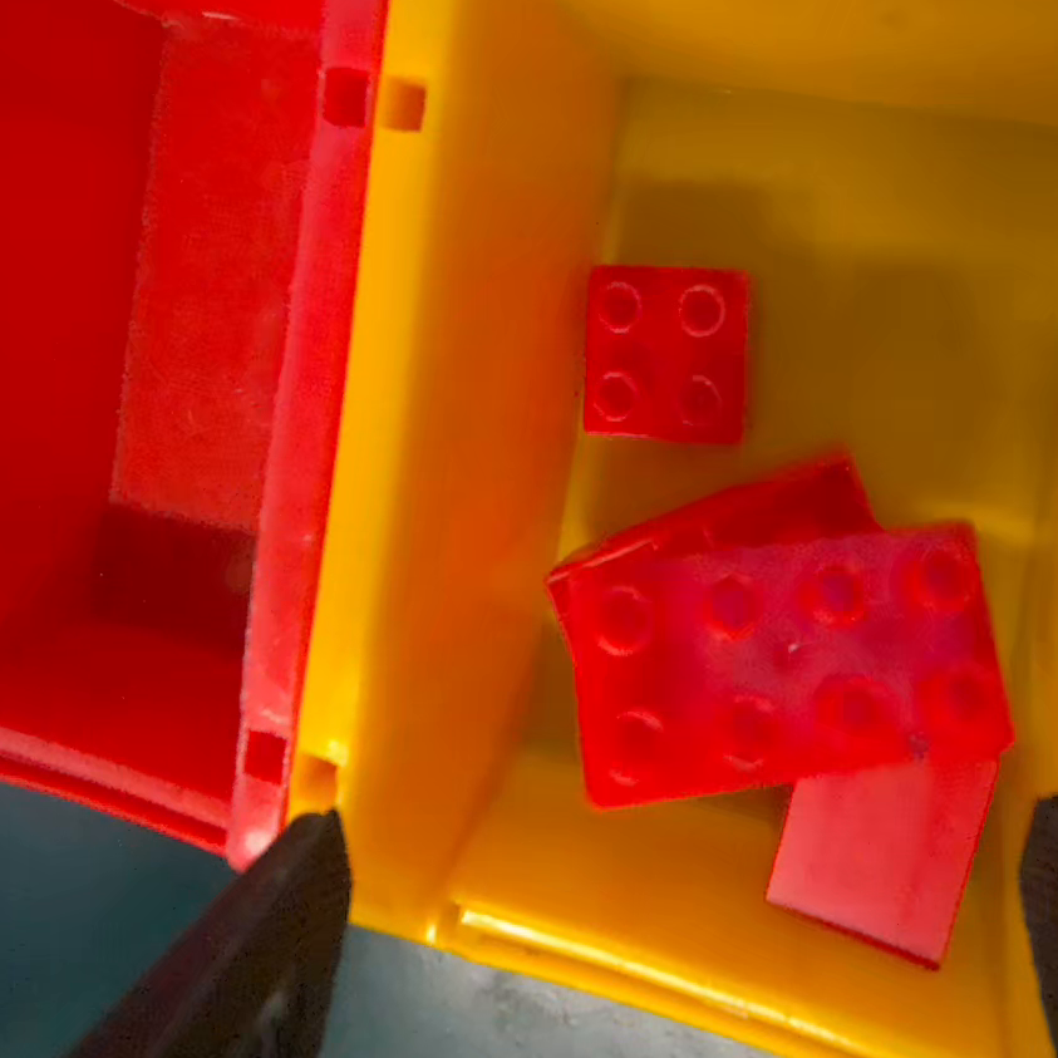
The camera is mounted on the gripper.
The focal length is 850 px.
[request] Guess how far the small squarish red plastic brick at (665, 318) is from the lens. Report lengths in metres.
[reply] 0.161 m
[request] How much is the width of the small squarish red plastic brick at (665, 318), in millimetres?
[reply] 31 mm
